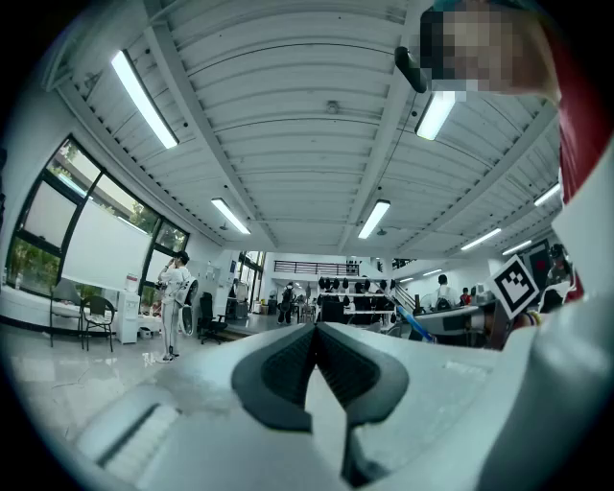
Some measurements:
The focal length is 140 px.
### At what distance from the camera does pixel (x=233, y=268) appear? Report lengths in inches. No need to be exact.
around 184 inches

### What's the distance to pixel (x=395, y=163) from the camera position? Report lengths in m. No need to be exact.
around 1.50 meters

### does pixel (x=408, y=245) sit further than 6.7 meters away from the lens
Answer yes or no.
no

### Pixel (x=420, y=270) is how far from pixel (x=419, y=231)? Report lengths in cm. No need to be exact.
around 315 centimeters

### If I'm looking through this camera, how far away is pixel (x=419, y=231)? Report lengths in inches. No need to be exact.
around 115 inches

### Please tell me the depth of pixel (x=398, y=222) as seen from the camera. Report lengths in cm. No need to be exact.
around 273 centimeters

